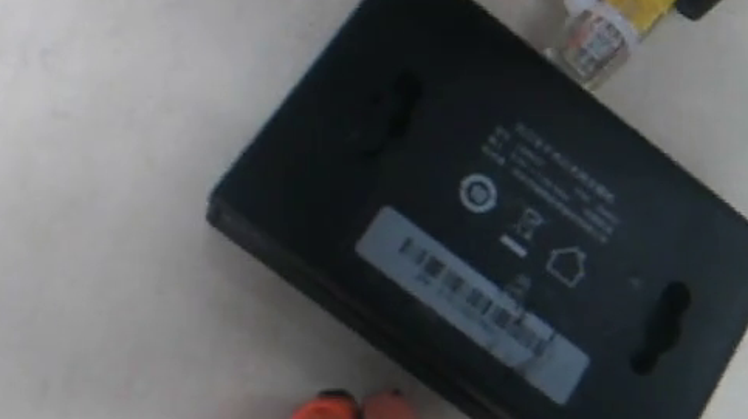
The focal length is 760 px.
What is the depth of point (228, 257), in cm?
13.2
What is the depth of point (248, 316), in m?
0.131
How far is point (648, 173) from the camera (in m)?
0.127
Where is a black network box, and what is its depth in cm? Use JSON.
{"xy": [494, 223], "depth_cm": 12.0}
